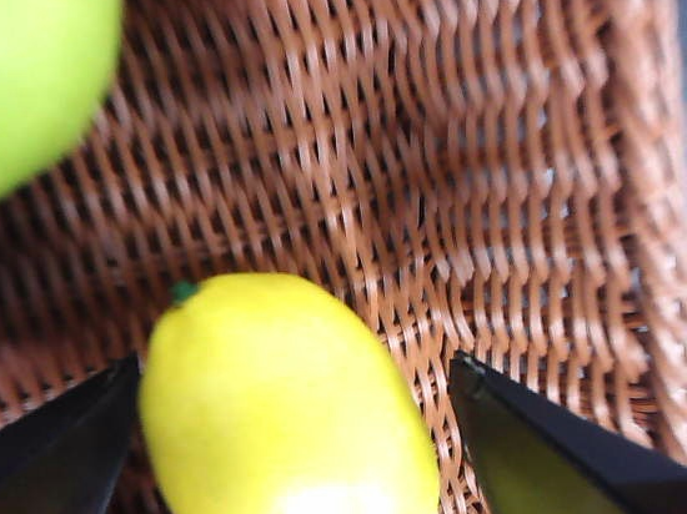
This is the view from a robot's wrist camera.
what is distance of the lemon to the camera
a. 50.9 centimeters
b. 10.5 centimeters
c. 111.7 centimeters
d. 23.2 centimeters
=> b
